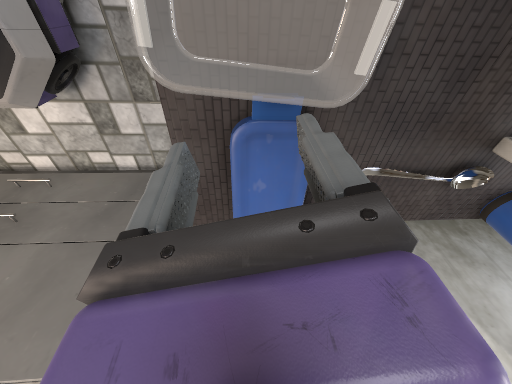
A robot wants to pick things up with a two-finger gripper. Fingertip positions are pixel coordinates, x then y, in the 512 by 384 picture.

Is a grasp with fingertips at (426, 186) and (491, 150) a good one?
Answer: No

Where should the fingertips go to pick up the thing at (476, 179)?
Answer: [[430, 180], [440, 165]]

